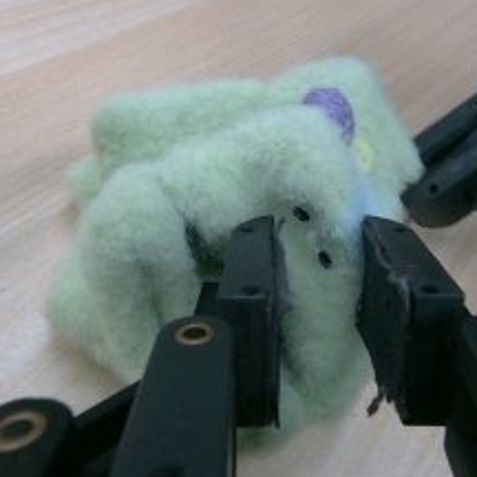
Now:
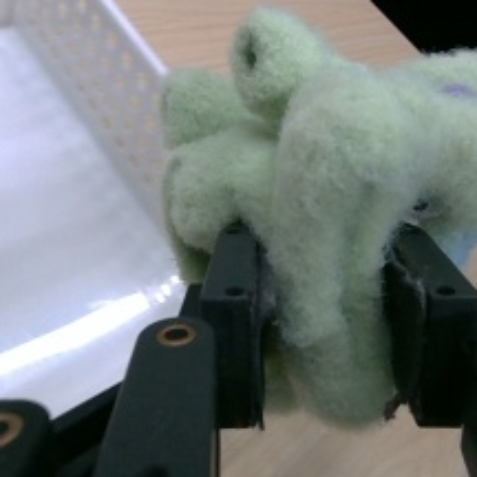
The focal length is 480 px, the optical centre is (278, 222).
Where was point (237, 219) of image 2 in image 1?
moved
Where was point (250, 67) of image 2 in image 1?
moved
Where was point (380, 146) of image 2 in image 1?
moved
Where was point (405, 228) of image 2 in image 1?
on the gripper
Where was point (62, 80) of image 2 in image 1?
out of view
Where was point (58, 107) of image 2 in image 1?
out of view
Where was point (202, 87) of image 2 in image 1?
moved
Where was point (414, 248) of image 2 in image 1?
on the gripper
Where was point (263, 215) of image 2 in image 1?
moved
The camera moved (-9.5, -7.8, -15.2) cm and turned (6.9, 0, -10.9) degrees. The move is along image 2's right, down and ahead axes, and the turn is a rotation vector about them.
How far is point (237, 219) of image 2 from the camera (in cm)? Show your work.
Same point in image 1: it moved, so can't triangulate
Depth by eye ≈ 9.5 cm
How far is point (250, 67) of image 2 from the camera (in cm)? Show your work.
Same point in image 1: it moved, so can't triangulate
Depth by eye ≈ 9.0 cm
